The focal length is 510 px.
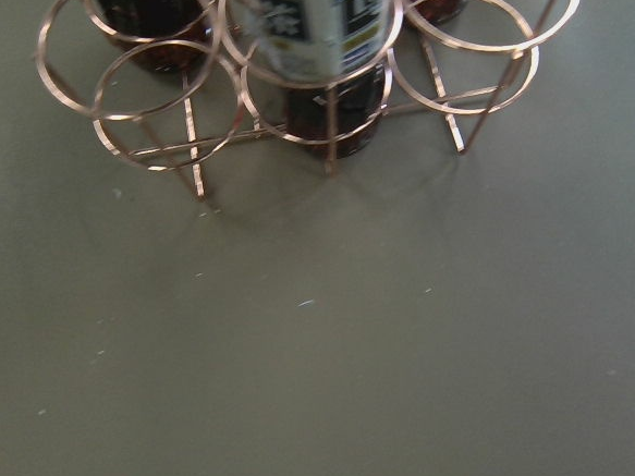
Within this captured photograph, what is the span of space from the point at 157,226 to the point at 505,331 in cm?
23.3

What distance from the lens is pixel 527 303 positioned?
31.7 centimetres

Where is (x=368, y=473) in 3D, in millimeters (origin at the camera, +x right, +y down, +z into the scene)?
(30, 136, 293)

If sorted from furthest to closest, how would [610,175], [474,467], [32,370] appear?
1. [610,175]
2. [32,370]
3. [474,467]

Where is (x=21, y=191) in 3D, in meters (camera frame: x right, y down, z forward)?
(-0.203, -0.032, 0.346)

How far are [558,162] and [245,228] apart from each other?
21.4 centimetres

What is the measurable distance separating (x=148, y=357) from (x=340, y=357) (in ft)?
0.390

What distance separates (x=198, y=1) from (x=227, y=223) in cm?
14.1

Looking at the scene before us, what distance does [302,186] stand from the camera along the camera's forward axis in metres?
0.342

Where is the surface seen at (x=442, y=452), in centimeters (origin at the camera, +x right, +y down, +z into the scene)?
(7.3, 12.5, 29.5)

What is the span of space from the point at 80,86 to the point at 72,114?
0.023 m

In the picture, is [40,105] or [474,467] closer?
[474,467]

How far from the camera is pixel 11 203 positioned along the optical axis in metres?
0.343

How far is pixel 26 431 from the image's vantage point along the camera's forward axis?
0.994 feet

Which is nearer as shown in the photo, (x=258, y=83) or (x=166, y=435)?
(x=166, y=435)

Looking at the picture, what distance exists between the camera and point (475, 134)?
0.338 m

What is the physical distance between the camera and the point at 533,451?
0.965 feet

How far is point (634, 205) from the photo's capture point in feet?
1.092

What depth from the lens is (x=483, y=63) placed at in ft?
1.196

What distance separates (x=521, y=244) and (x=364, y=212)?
4.04 inches

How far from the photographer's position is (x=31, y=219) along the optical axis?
34.0 centimetres

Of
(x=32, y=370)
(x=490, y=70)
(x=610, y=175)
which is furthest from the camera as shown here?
(x=490, y=70)

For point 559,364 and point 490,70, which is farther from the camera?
point 490,70
